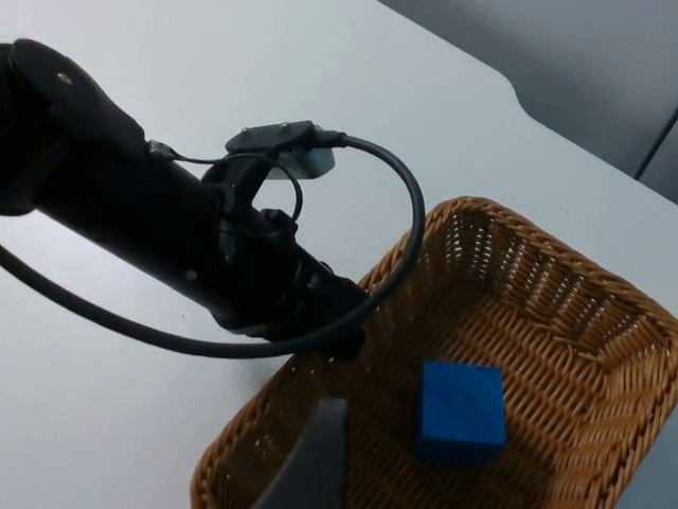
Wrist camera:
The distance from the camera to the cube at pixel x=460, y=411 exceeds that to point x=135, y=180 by 100 millimeters.
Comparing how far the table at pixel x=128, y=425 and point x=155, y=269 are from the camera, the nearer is point x=155, y=269.
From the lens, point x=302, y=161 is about 369 millimeters away.
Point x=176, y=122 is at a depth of 584 millimeters.
